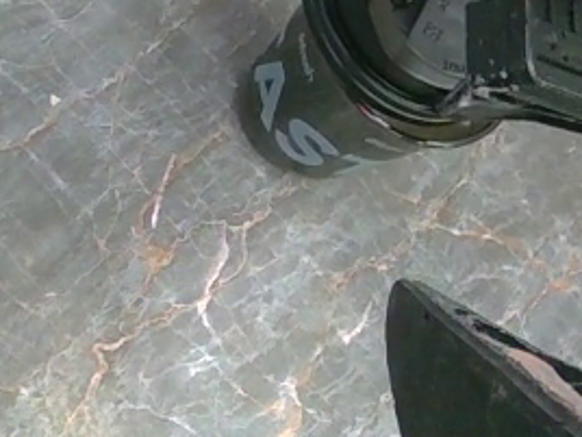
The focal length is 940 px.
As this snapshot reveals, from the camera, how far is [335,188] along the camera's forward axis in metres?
0.437

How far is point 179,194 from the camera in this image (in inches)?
15.66

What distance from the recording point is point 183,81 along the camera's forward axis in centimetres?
41.3

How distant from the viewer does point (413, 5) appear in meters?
0.341

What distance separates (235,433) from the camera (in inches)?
15.06

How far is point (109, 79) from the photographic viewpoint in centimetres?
39.6

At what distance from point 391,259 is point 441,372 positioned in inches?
12.35

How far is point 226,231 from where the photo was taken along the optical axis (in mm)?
404

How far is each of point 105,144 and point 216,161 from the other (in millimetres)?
51

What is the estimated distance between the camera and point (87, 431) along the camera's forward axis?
1.158 feet

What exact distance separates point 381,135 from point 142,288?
0.112 m

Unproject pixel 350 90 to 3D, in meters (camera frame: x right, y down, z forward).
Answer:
(0.019, -0.045, 0.338)

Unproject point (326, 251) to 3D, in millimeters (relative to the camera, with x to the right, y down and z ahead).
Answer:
(14, 14, 427)

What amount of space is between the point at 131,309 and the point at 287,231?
82 mm

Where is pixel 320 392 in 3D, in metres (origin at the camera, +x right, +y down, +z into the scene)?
(0.010, 0.073, 0.406)

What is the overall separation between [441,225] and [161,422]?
0.557 feet

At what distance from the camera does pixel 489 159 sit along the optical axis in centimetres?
48.7

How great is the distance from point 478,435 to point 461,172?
0.366m
